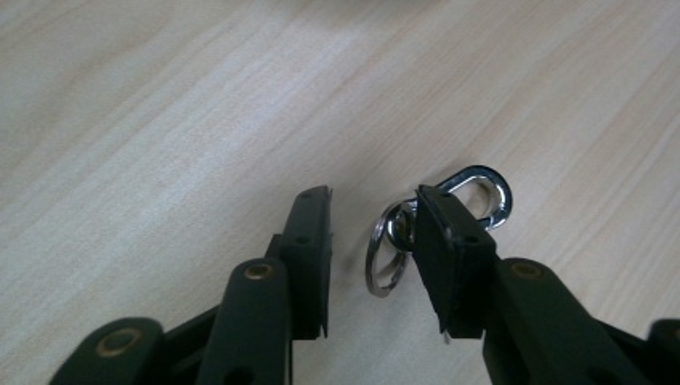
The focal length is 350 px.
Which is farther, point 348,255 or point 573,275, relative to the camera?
point 573,275

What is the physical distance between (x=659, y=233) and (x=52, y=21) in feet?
0.774

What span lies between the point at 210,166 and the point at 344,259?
0.052 metres

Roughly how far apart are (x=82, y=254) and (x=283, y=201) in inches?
2.32

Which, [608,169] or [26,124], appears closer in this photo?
[26,124]

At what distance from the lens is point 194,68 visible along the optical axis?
0.351ft

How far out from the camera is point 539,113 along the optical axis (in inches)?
5.43

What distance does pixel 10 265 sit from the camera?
9.5cm

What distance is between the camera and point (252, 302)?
6.1cm

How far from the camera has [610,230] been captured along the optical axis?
14.3 centimetres

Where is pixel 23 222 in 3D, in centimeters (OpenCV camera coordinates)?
(-8.8, 0.8, 9.6)

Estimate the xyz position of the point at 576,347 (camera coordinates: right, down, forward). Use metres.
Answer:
(0.035, 0.023, 0.051)

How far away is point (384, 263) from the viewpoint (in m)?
0.120

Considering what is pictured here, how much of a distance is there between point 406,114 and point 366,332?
0.252 ft

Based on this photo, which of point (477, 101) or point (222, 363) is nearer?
point (222, 363)

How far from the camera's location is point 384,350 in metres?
0.119

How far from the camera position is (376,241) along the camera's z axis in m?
0.117

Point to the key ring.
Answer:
[384, 260]
